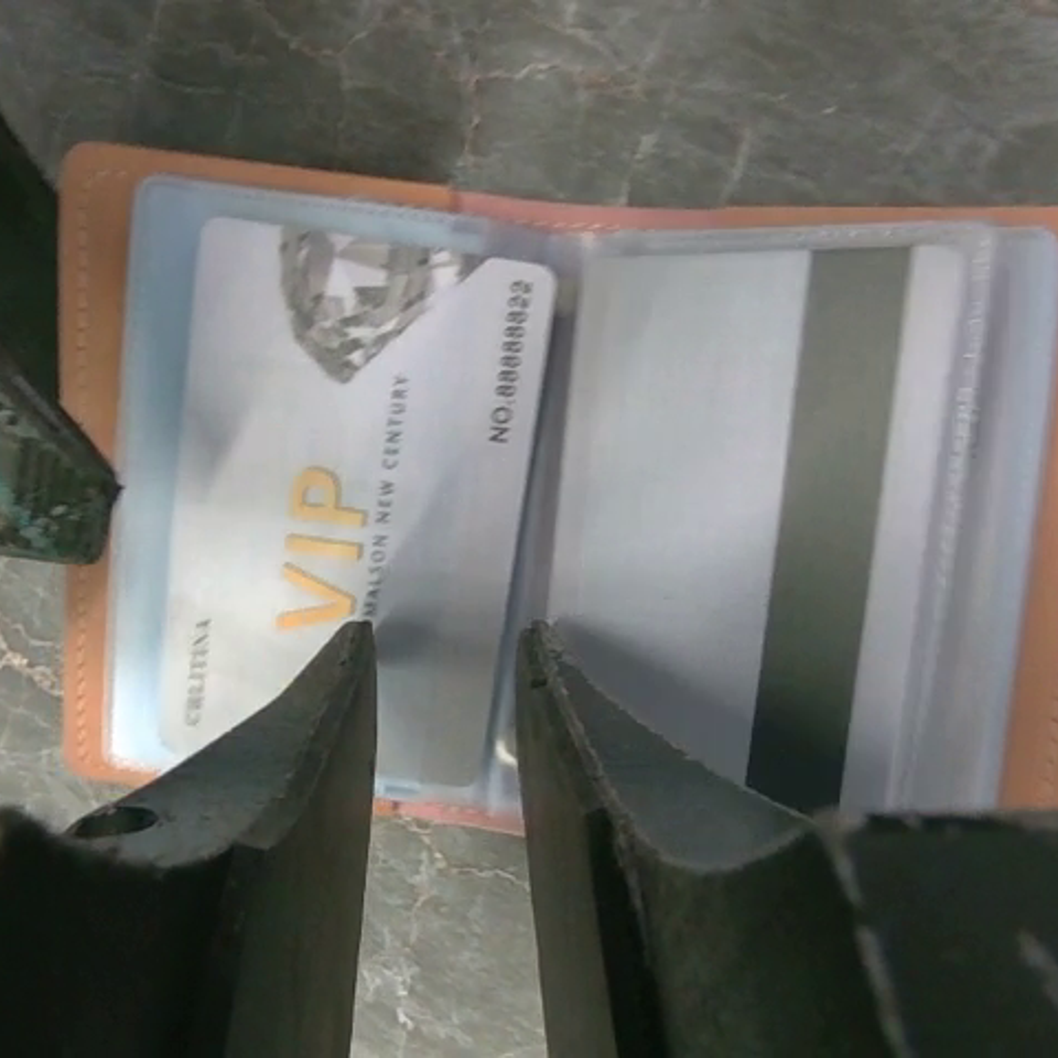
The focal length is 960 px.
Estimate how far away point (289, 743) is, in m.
0.095
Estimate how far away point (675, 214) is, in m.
0.151
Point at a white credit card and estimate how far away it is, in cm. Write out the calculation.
Location: (366, 353)
Edges: (177, 483), (519, 524)
Apparent span = sqrt((519 - 177)^2 + (524 - 483)^2) = 344 px
Actual span ≈ 5.4 cm
Distance = focal length * actual span / apparent span = 960 * 5.4 / 344 = 15.1 cm
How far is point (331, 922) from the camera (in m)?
0.091
